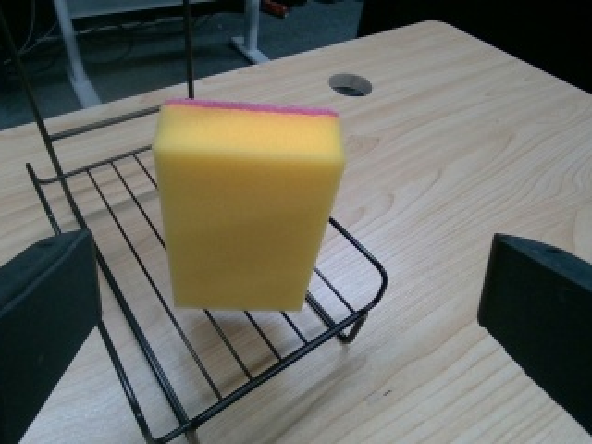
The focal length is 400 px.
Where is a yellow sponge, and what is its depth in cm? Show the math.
Location: (248, 158)
Endpoints: (161, 203), (330, 208)
Apparent span = sqrt((330 - 161)**2 + (208 - 203)**2) = 169 px
True span ~ 6.7 cm
Distance = focal length * true span / apparent span = 400 * 6.7 / 169 = 15.9 cm
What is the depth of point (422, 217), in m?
0.325
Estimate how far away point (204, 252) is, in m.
0.183
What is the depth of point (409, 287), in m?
0.280
